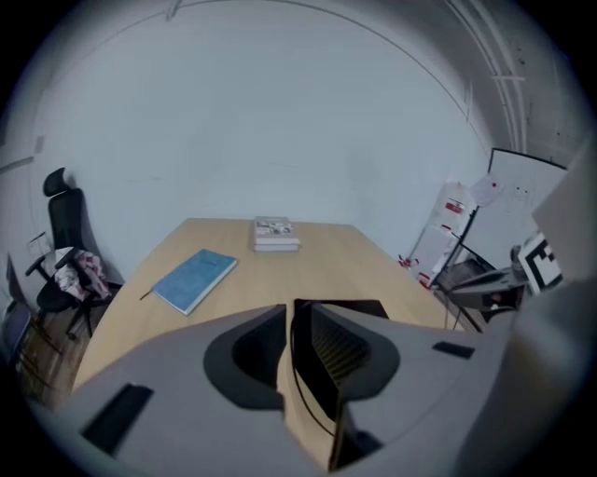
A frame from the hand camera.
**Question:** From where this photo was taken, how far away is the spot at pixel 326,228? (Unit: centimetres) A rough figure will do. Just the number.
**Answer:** 72

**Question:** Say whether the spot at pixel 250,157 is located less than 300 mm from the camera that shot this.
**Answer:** no

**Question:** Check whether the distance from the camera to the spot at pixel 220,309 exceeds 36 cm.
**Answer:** no

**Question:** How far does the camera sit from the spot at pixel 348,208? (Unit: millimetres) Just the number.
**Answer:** 787

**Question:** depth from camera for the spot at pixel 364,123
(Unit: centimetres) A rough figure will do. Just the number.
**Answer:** 56

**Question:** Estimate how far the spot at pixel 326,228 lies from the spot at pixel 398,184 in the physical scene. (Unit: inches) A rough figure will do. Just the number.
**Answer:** 24

